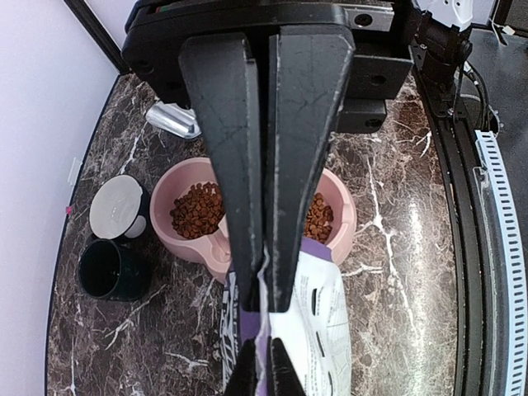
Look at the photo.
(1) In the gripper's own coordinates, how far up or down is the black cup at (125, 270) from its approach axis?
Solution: 14.3 cm down
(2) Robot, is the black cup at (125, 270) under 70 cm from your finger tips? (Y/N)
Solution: Y
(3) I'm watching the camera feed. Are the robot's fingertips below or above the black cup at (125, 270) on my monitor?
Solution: below
